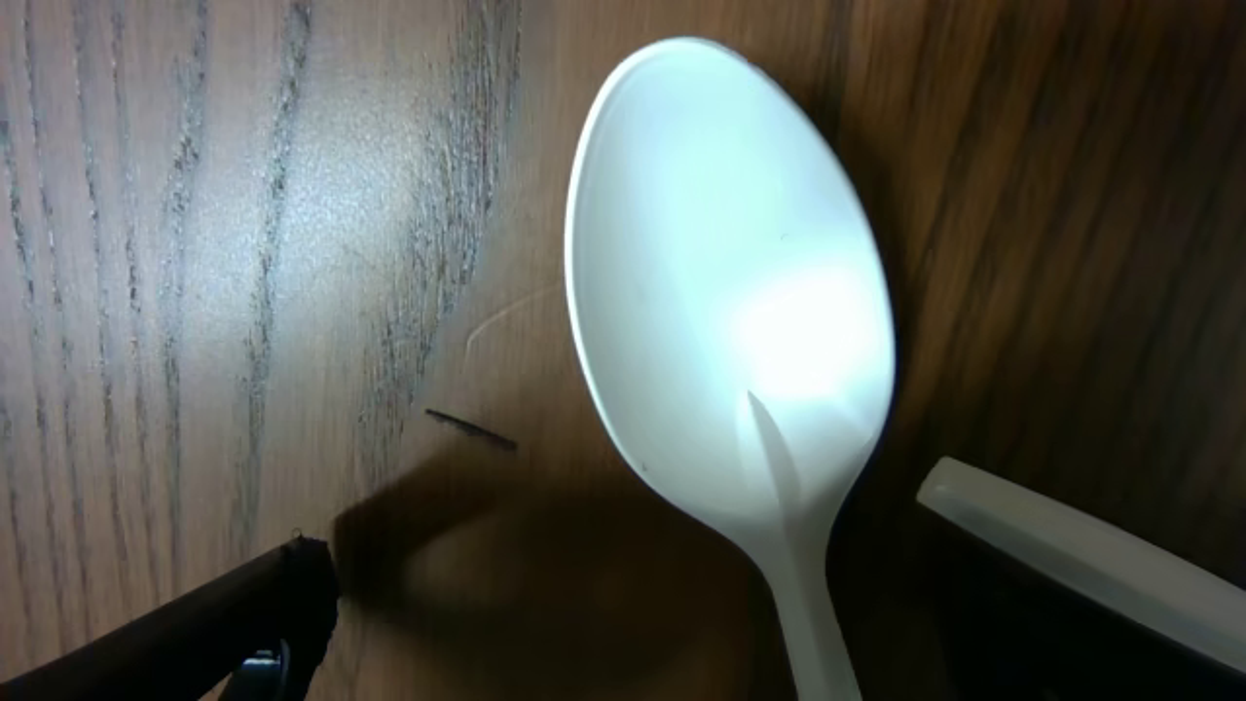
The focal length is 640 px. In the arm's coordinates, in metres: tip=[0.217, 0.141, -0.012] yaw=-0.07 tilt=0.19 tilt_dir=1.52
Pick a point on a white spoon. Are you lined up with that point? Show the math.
White spoon: pixel (729, 285)
Where the gripper would land: (621, 561)
Offset right in the picture ~ 0.014 m
Offset up in the picture ~ 0.044 m
Picture right, in the arm's axes = (cos(yaw), sin(yaw)) = (cos(-0.07), sin(-0.07)) = (0.998, -0.070)
Picture up, in the arm's axes = (-sin(yaw), cos(yaw)) = (0.070, 0.998)
Move = offset right * picture right + offset up * picture up = 0.014 * (0.998, -0.070) + 0.044 * (0.070, 0.998) = (0.017, 0.043) m
Target = tip + move = (0.217, 0.141) + (0.017, 0.043) = (0.234, 0.184) m
Distance to move = sqrt(0.017**2 + 0.043**2) = 0.046 m
Lined up (within 0.02 m)? 0.046 >= 0.02, so no
